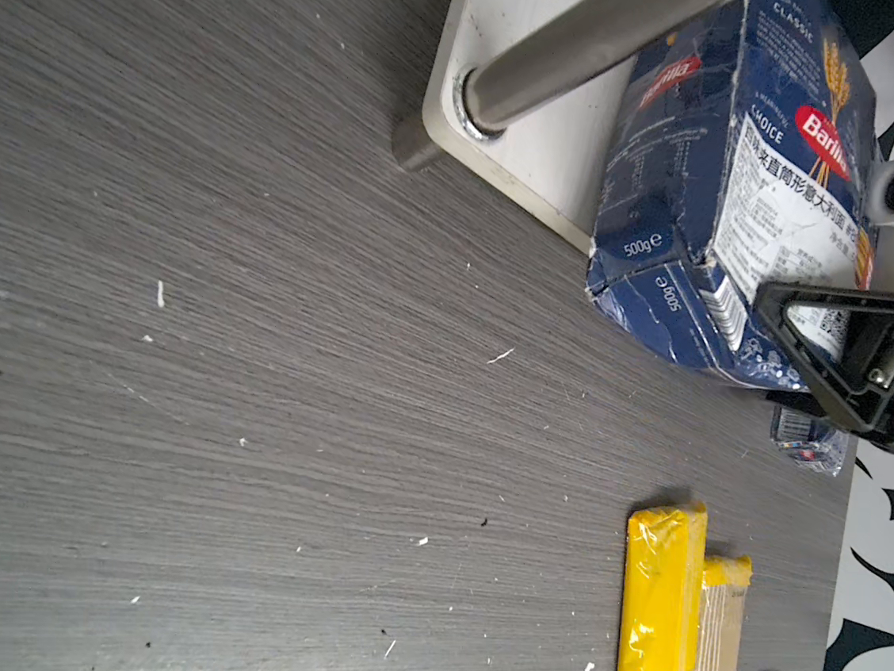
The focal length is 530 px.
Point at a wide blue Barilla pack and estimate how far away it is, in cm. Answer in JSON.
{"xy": [743, 155], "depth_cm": 23.4}
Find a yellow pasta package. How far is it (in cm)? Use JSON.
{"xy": [663, 565], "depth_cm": 42.6}
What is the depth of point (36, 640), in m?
0.202
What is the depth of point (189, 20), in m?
0.224
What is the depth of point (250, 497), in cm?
24.9
